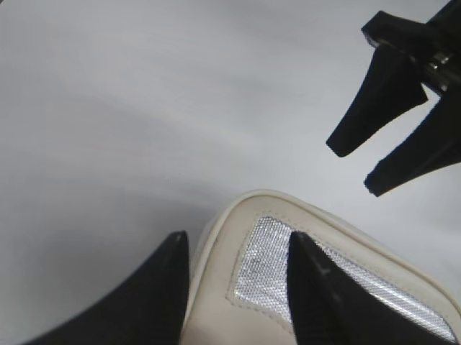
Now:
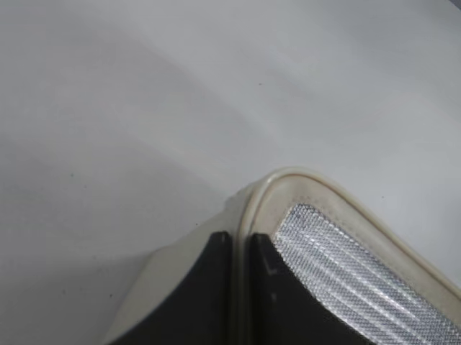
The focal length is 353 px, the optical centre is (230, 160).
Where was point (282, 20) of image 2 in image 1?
[235, 59]
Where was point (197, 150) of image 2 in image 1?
[189, 194]
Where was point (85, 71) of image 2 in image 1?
[83, 160]
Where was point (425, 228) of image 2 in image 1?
[419, 198]
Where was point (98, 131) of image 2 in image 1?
[105, 204]
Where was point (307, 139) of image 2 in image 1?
[284, 153]
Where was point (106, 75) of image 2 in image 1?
[101, 158]
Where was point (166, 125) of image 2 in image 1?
[158, 182]
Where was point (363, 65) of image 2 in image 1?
[320, 70]
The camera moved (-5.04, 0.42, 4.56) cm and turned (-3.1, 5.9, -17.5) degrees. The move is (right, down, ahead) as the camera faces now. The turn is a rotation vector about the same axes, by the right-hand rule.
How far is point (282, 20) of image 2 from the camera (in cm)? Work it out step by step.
Same point in image 1: (235, 59)
Lens distortion: small
With the camera's turn undone = (235, 59) rotated by (3.1, -5.9, 17.5) degrees = (233, 39)
Parallax in x = 233 - 282 = -49 px
Pixels from centre = 233 - 230 = 3 px
Depth = (focal length * move right - pixels from centre * move ahead) / parallax = (353 * (-5.04) - 3 * 4.56) / (-49) = (-1779.12 - 13.68) / (-49) = -1792.8 / (-49) = 36.6 cm
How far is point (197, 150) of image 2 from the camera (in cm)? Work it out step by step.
Same point in image 1: (189, 194)
Lens distortion: small
With the camera's turn undone = (189, 194) rotated by (3.1, -5.9, 17.5) degrees = (147, 156)
Parallax in x = 147 - 197 = -50 px
Pixels from centre = 147 - 230 = -83 px
Depth = (focal length * move right - pixels from centre * move ahead) / parallax = (353 * (-5.04) - (-83) * 4.56) / (-50) = (-1779.12 - (-378.48)) / (-50) = -1400.64 / (-50) = 28.0 cm
